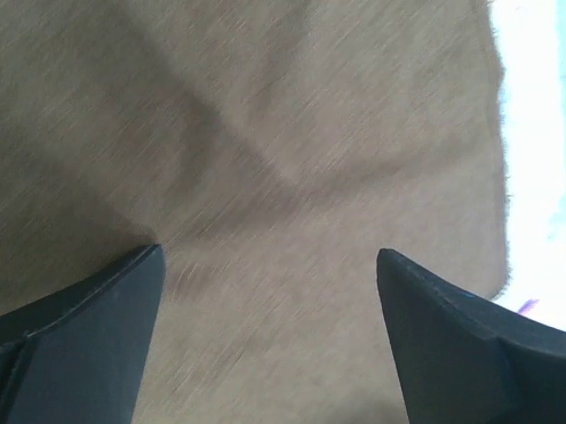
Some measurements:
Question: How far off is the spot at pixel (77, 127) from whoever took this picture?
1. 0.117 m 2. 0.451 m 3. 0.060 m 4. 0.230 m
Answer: 1.

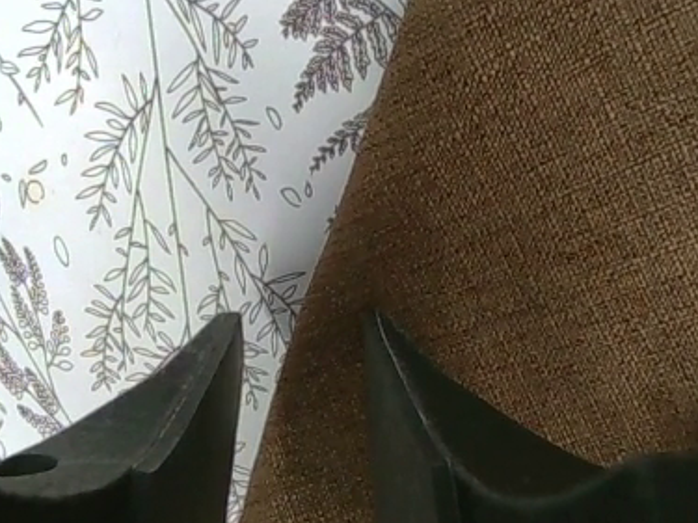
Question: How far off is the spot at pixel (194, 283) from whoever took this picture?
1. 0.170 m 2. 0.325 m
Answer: 1.

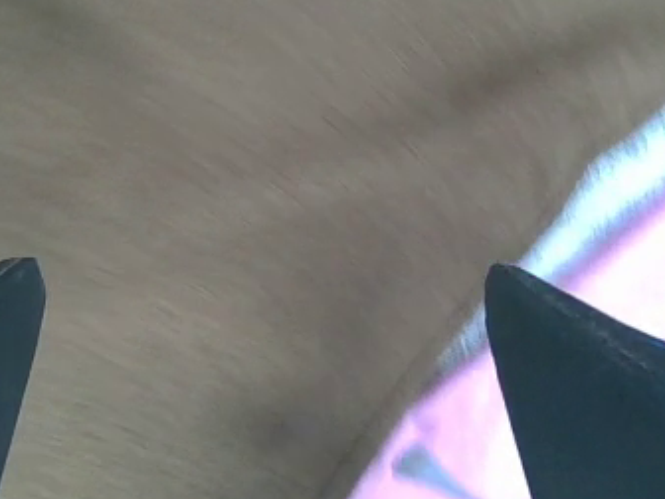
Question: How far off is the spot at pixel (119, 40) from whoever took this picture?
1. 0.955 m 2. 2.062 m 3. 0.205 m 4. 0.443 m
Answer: 3.

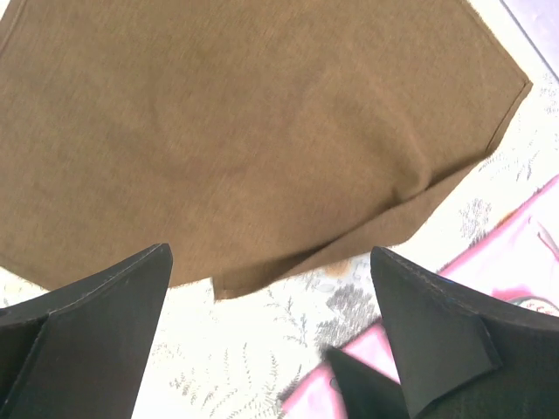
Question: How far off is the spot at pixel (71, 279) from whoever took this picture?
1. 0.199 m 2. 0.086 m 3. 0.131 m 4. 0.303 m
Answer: 4.

